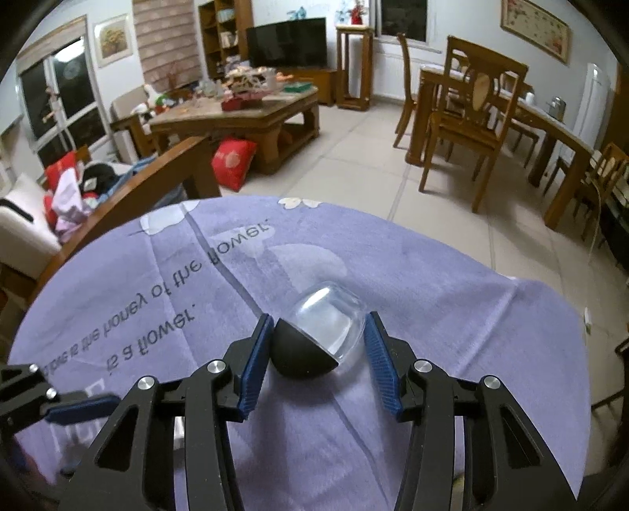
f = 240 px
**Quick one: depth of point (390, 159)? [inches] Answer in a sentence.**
Point (390, 159) is at a depth of 64.3 inches.

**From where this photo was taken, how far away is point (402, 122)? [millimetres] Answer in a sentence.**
Seen from the camera, point (402, 122) lies at a depth of 1812 millimetres.

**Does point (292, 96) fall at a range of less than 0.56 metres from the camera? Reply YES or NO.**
NO.

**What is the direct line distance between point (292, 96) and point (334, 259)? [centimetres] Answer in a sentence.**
A straight line from point (292, 96) to point (334, 259) would be 165.3 centimetres long.

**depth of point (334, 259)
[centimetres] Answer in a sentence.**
Point (334, 259) appears at a camera distance of 14.0 centimetres.

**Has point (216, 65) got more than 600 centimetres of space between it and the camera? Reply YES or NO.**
NO.

